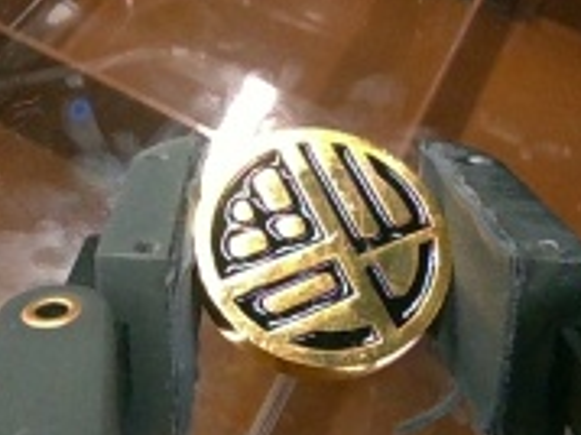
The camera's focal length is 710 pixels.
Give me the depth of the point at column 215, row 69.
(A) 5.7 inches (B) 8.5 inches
B
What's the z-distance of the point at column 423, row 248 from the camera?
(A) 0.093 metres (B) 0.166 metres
A
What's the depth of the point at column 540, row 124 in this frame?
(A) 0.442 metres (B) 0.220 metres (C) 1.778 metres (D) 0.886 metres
B
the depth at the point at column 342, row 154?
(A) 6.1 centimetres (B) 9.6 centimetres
B
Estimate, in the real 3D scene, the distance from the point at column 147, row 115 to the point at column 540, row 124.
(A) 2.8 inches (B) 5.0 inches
B
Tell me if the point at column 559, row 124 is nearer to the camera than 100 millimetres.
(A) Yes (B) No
B
